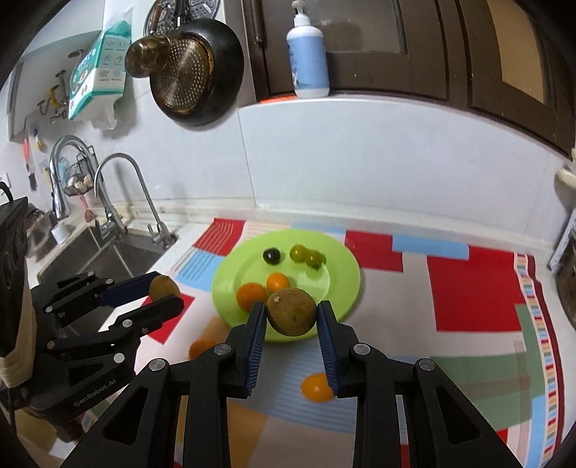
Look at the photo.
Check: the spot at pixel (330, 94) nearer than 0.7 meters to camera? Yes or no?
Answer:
yes
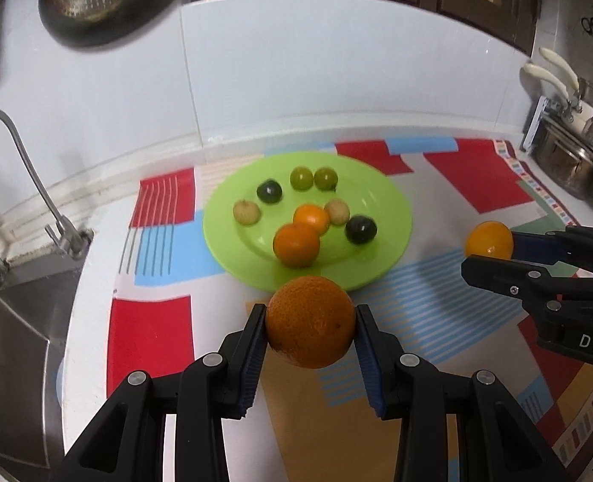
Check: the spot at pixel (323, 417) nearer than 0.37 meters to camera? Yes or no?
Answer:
yes
